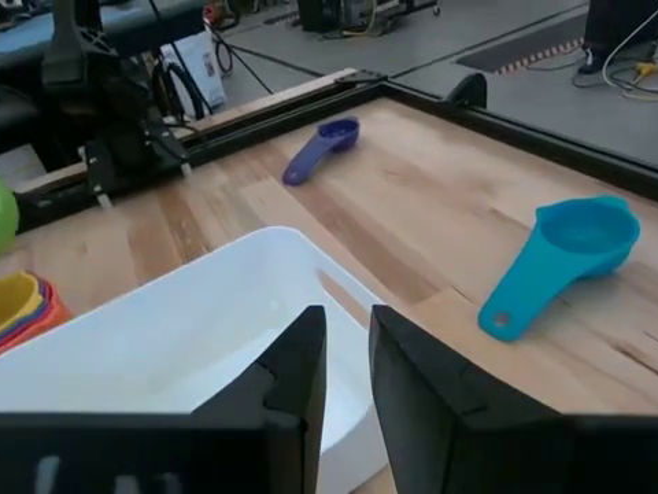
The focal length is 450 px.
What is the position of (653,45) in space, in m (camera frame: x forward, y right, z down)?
(2.940, 2.071, -1.288)

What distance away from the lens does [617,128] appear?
231.6 centimetres

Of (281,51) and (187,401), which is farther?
(281,51)

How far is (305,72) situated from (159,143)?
343.4 centimetres

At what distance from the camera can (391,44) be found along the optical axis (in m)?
4.028

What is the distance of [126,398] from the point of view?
277 mm

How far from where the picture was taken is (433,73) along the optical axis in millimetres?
3293

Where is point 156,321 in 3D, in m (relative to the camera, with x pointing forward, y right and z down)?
(0.266, -0.105, 0.046)

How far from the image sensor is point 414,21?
4.581 meters

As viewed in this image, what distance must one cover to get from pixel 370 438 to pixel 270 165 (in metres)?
0.406

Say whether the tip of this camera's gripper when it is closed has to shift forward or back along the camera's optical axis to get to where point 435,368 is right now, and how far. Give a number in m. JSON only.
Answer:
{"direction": "back", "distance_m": 0.037}

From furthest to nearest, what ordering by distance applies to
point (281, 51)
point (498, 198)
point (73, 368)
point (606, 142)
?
point (281, 51)
point (606, 142)
point (498, 198)
point (73, 368)

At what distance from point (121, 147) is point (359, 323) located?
1.442 ft

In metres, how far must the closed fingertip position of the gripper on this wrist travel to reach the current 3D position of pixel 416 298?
0.226

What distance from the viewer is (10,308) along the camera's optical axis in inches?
12.35

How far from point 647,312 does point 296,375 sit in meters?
0.297

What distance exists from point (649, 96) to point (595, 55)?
56.5 centimetres

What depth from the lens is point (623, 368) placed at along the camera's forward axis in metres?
0.256

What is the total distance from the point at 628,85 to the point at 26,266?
3170mm

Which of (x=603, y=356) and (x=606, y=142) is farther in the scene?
(x=606, y=142)

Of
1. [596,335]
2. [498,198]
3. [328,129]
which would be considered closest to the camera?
[596,335]

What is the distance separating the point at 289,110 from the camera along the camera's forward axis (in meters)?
0.665

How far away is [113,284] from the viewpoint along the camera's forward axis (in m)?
0.401

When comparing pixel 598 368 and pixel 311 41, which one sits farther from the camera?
pixel 311 41

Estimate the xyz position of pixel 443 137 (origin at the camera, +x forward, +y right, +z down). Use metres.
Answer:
(0.528, 0.133, -0.128)

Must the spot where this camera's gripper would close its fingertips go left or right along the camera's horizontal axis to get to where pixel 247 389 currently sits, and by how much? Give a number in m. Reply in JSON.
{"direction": "left", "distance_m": 0.017}

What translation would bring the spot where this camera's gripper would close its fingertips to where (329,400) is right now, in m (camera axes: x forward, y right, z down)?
(0.155, -0.005, 0.072)
